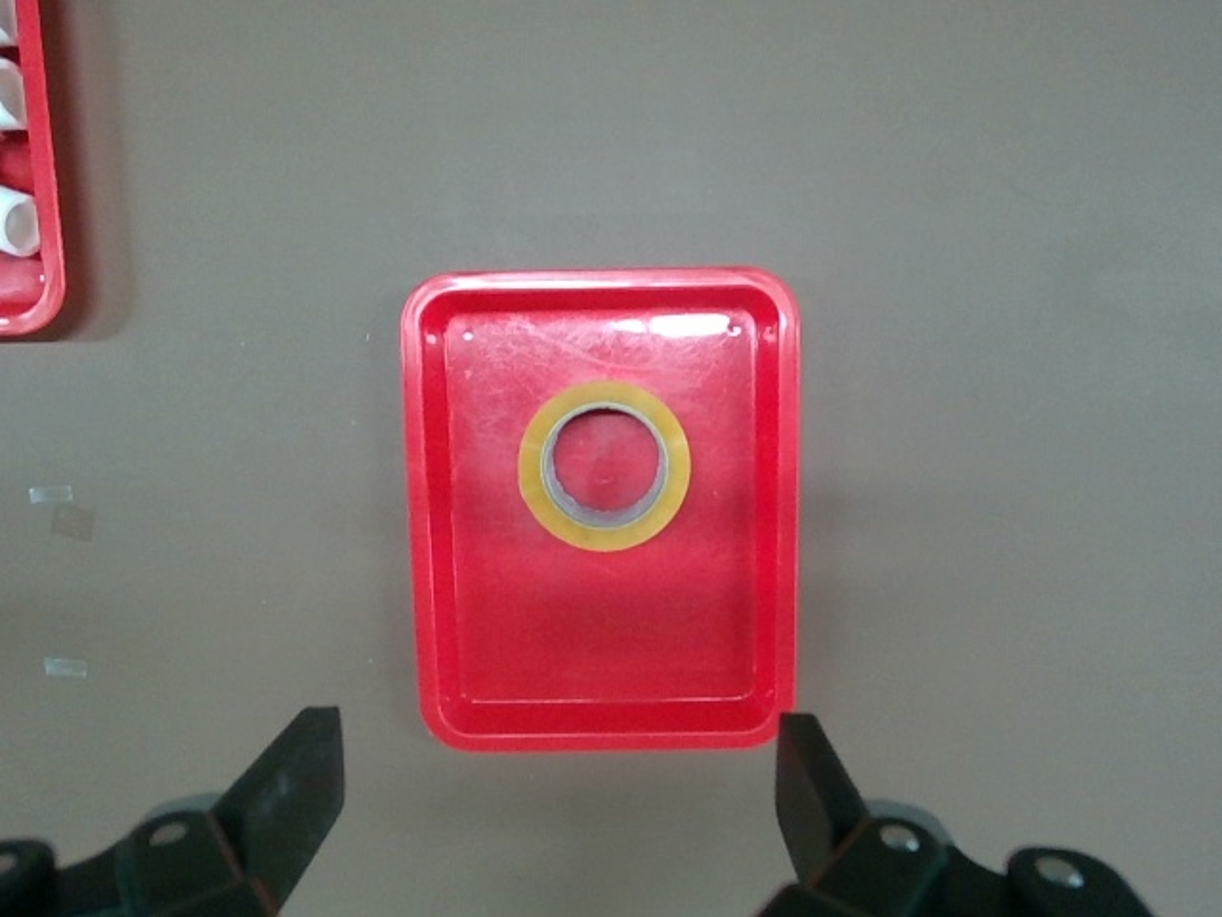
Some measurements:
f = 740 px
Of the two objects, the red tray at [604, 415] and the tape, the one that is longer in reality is the red tray.
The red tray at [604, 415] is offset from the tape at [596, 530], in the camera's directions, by 4 millimetres to the right, 77 millimetres up and 42 millimetres forward.
